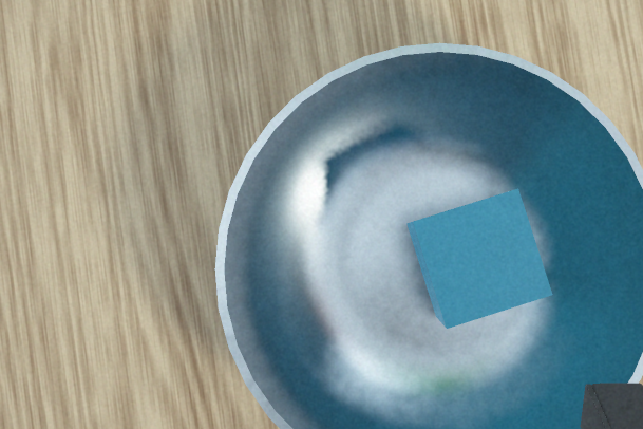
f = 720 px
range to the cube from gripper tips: 4.9 inches
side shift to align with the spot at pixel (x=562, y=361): 3.3 inches right
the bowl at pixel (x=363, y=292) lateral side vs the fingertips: Right
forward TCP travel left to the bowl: 5.4 inches
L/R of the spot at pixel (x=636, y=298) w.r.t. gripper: Right
